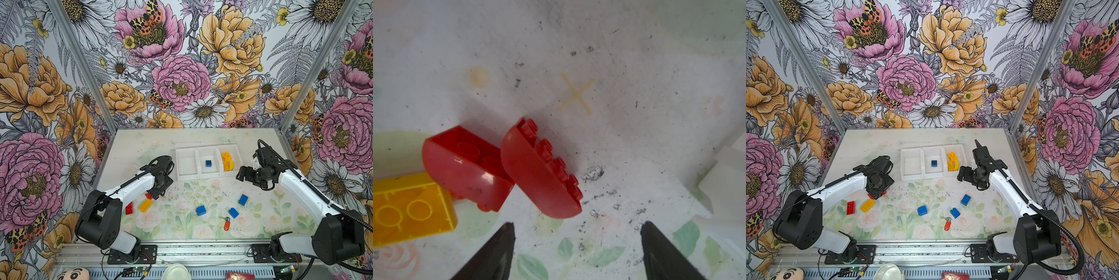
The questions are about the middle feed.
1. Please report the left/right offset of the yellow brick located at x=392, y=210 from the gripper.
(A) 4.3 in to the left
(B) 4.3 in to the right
(A) 4.3 in to the left
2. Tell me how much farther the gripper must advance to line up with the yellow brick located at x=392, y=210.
0.3 in
